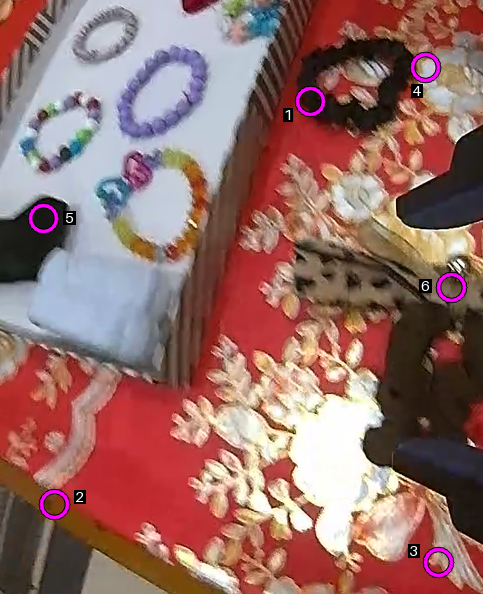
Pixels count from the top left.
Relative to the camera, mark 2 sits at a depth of 10 inches.
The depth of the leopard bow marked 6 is 8 inches.
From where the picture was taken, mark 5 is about 12 inches away.
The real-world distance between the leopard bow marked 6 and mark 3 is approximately 5 inches.
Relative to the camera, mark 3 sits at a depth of 8 inches.
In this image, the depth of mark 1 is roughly 11 inches.
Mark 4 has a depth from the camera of 10 inches.
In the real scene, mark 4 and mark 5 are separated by 10 inches, point to point.
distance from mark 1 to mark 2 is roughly 11 inches
